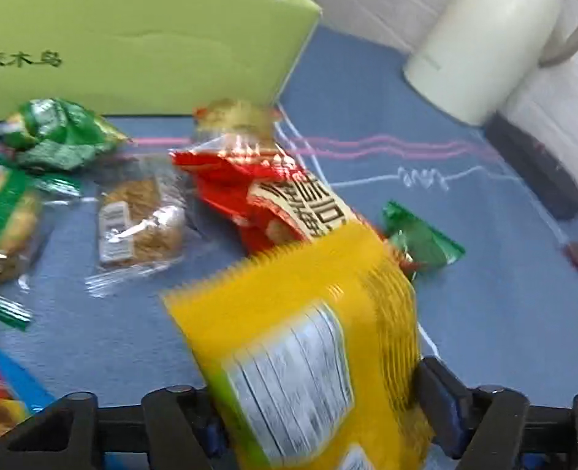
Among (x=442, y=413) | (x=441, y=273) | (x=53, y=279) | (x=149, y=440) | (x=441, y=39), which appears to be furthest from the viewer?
(x=441, y=39)

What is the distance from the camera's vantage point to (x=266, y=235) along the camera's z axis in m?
0.21

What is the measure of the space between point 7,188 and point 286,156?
0.426 feet

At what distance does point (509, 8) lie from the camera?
43.0cm

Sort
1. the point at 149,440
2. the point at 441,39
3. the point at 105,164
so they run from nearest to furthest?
the point at 149,440, the point at 105,164, the point at 441,39

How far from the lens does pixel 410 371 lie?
0.433 feet

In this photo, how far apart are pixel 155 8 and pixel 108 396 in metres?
0.19

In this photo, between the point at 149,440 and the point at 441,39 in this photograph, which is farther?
the point at 441,39

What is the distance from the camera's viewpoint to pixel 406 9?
2.340 feet

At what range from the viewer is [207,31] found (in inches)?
9.65

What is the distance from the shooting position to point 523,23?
43.3 cm

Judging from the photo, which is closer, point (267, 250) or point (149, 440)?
point (149, 440)

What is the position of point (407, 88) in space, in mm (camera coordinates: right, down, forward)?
(139, -178, 522)

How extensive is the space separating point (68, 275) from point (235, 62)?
0.17 m

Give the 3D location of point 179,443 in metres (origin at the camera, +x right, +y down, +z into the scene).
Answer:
(-0.021, 0.038, 0.077)

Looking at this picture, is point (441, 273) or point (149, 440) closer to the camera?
point (149, 440)

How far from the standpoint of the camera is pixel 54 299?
0.544 feet

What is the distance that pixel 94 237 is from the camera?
0.20 m

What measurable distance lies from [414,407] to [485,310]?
17.2 centimetres

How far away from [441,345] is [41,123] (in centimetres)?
23.7

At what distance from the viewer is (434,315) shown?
253 mm

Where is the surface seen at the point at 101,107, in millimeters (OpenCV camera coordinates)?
(-113, -76, 250)

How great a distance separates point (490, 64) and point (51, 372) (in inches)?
20.49
